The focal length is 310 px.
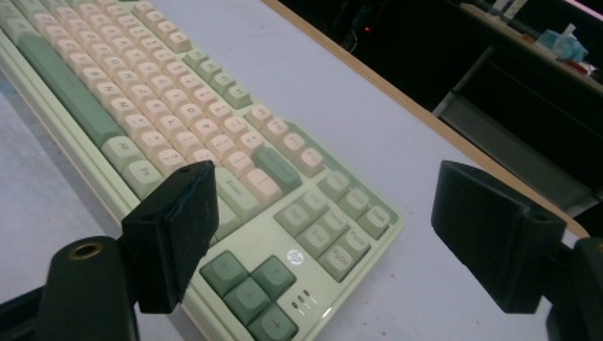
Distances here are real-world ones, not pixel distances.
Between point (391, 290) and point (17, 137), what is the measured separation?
0.275 metres

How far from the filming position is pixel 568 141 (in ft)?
4.448

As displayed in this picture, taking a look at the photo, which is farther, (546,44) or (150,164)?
(546,44)

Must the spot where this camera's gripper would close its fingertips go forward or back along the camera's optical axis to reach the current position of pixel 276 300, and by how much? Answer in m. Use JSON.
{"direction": "forward", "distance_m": 0.053}

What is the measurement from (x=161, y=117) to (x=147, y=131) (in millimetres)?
18

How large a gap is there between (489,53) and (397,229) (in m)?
1.509

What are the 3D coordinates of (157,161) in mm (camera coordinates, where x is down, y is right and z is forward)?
(-6, -90, 193)

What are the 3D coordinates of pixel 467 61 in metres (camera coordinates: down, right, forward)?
(-0.524, 0.803, 1.483)

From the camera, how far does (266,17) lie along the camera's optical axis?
49.2cm

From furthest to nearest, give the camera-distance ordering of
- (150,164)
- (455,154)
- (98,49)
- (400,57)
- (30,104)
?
(400,57) → (455,154) → (98,49) → (30,104) → (150,164)

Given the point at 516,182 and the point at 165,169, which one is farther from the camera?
the point at 516,182

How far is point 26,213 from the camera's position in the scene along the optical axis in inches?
6.70

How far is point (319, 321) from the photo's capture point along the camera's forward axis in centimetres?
16.7

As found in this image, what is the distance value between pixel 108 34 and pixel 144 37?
0.027 m

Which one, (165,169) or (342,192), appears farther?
(342,192)

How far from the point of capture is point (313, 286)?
17.8 centimetres

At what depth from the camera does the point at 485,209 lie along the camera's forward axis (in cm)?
7.9

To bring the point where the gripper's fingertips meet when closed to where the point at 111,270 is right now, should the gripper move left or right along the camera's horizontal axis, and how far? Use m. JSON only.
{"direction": "left", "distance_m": 0.044}

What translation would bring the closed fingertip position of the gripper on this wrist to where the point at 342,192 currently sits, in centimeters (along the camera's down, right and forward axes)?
(0.9, 2.1, 11.0)

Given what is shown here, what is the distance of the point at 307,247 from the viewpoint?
19.1cm

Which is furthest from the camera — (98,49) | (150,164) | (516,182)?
(516,182)

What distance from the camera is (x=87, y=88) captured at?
8.57 inches

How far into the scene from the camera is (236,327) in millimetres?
150

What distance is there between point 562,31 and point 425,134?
110.6cm

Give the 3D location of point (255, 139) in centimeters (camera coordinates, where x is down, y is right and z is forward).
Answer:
(-2.2, -3.4, 22.8)

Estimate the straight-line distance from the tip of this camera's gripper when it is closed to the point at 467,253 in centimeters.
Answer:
4.9

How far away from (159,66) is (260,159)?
125 mm
